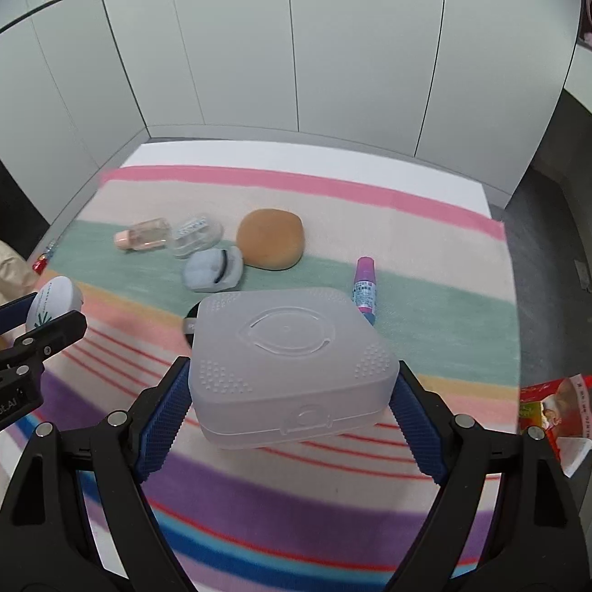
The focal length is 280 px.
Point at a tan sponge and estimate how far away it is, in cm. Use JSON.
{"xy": [270, 237], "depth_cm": 24.7}
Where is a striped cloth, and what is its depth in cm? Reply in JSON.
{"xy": [323, 514], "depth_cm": 14.7}
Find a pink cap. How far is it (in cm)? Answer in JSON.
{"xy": [366, 266], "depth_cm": 22.7}
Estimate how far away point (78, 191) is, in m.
1.00
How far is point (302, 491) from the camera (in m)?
0.16
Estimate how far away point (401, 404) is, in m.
0.09
